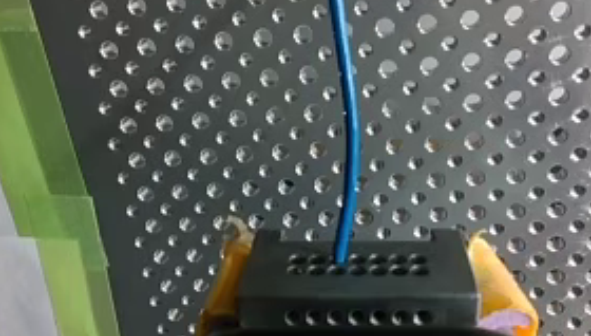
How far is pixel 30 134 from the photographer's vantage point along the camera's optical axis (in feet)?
1.177

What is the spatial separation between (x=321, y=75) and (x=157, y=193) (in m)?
0.116

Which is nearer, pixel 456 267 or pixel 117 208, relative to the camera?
pixel 456 267

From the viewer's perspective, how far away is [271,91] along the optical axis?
12.72 inches

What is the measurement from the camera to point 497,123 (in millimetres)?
310

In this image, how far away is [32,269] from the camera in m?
0.396

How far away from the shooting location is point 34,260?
0.393 m

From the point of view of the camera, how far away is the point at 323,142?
0.329m

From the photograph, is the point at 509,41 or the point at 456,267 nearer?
the point at 456,267

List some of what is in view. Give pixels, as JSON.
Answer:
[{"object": "thin blue cable", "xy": [351, 115]}]

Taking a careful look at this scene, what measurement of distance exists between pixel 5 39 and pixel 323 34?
0.539 feet

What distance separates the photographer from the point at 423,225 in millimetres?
336

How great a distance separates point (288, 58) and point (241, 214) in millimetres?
92

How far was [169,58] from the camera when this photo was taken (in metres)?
0.327

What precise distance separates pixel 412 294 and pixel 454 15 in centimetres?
21.1

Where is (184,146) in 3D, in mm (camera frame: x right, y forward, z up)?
(-59, 344, 11)

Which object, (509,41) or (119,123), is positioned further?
(119,123)

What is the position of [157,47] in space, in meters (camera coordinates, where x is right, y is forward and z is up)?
(-0.069, 0.326, 0.060)
